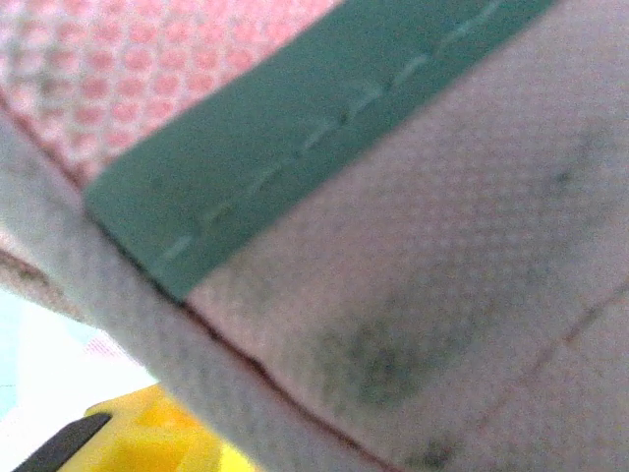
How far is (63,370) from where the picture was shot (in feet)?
0.514

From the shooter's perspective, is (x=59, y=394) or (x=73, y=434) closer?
(x=73, y=434)

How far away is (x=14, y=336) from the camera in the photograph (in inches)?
6.29

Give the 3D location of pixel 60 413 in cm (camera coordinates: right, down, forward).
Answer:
(-10.3, 7.2, 15.6)

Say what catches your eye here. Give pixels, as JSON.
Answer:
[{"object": "dark green band", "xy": [296, 128]}]

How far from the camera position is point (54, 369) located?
157mm

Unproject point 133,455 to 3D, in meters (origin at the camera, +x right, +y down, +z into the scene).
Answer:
(-0.028, 0.034, 0.059)

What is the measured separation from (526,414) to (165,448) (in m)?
0.054

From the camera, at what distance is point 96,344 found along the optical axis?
15.5 centimetres

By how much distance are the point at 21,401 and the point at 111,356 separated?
0.045 metres

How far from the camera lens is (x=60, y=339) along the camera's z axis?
0.157 metres

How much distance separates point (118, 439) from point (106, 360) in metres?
0.112

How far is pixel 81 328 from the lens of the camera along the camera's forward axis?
6.14 inches

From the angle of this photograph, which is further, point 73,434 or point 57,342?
point 57,342

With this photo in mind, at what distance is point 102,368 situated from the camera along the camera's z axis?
154 millimetres

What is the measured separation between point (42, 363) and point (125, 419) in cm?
12.7

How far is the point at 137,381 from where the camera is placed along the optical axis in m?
0.152
